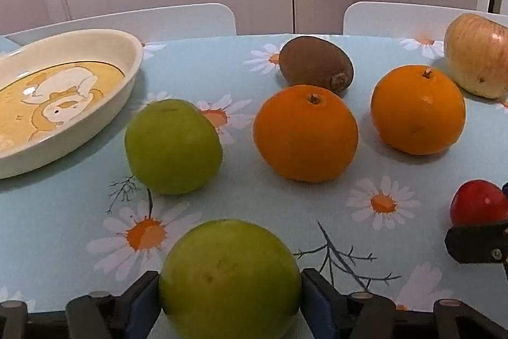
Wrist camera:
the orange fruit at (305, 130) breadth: 5.5 cm
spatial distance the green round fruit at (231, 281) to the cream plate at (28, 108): 27.4 cm
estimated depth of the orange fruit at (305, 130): 19.7 cm
